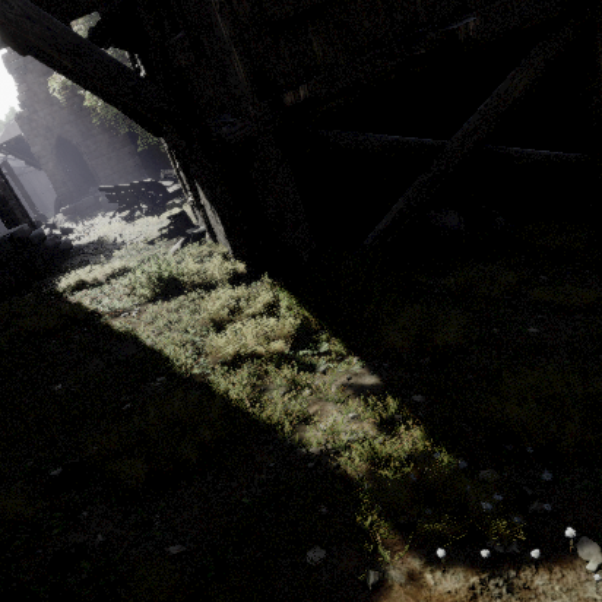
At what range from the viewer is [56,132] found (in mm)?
29326

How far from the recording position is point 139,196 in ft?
54.5

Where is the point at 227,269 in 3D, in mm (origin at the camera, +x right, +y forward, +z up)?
(-1203, 7457, 485)

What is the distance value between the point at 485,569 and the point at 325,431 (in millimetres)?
1458

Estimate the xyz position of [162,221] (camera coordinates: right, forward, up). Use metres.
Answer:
(-4.46, 14.82, 2.51)

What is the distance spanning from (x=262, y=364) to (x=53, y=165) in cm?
3151

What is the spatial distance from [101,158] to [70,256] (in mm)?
20300

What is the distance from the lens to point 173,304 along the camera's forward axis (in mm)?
6788

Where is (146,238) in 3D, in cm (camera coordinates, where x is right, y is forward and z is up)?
(-427, 1268, 167)

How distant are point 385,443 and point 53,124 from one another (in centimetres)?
3313

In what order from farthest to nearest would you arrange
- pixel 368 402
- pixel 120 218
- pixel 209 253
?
1. pixel 120 218
2. pixel 209 253
3. pixel 368 402

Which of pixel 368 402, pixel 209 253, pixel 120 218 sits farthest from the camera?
pixel 120 218

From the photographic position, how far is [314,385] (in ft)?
13.5

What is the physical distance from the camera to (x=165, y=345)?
5.13 meters

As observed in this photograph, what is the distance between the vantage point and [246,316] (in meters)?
5.23

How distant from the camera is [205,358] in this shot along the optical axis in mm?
4668

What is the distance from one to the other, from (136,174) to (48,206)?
24828 millimetres

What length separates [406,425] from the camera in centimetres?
304

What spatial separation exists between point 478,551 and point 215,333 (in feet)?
11.5

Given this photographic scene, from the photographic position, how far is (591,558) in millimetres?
2163

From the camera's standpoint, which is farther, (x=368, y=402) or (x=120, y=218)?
(x=120, y=218)
